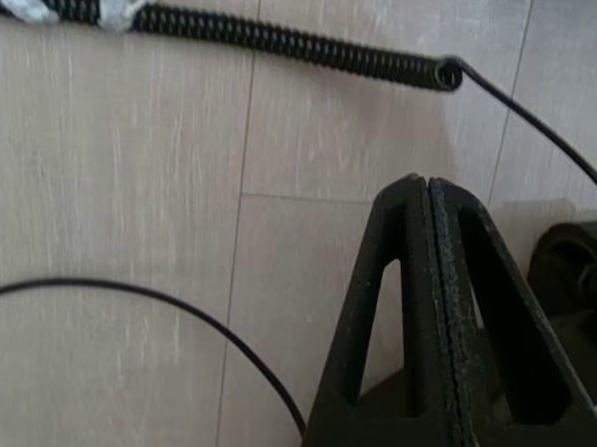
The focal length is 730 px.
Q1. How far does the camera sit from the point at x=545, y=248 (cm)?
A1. The depth is 57.3 cm.

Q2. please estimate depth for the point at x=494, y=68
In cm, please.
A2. Around 54.8 cm.

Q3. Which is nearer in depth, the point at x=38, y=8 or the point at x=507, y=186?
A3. The point at x=38, y=8 is the nearer one.

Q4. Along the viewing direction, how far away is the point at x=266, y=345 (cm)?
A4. The camera is 60.6 cm from the point at x=266, y=345.

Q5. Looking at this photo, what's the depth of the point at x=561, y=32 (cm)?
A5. 54.9 cm.

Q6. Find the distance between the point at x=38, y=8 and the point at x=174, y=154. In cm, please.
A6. Roughly 13.0 cm in a straight line.

